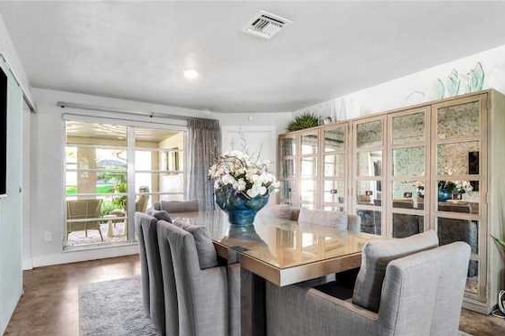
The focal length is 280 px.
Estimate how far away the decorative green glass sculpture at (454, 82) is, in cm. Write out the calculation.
Edge pixels: (454, 68), (452, 96)
Actual size ≈ 28.4 cm
Size in the image = √((454 - 452)² + (96 - 68)²) = 28 px
Distance from the camera = focal length · actual size / size in the image = 280 · 28.4 / 28 = 284.0 cm
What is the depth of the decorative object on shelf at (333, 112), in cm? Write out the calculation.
Edge pixels: (331, 101), (334, 122)
Actual size ≈ 33.6 cm
Size in the image = √((334 - 331)² + (122 - 101)²) = 21 px
Distance from the camera = focal length · actual size / size in the image = 280 · 33.6 / 21 = 448.0 cm
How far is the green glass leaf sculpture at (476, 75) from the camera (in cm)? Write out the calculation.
Edge pixels: (477, 62), (477, 91)
Actual size ≈ 28.1 cm
Size in the image = 91 - 62 = 29 px
Distance from the camera = focal length · actual size / size in the image = 280 · 28.1 / 29 = 271.3 cm
